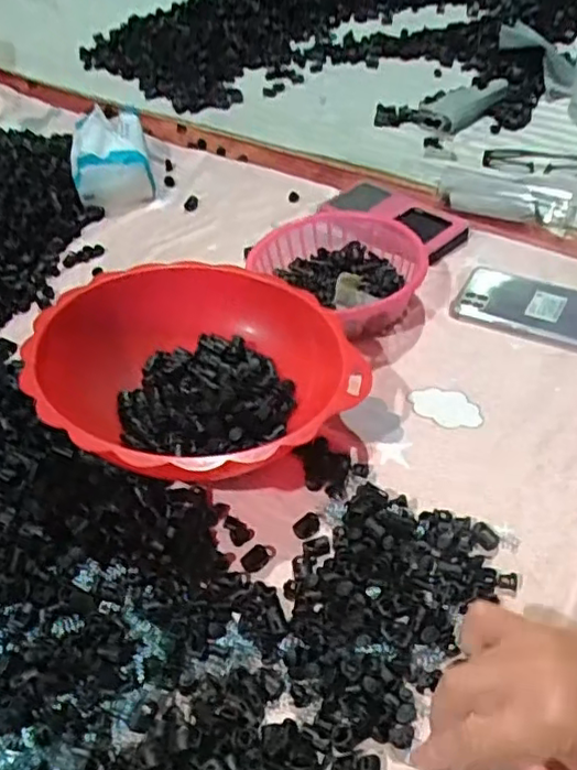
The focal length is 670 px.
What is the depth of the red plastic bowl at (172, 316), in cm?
54.3
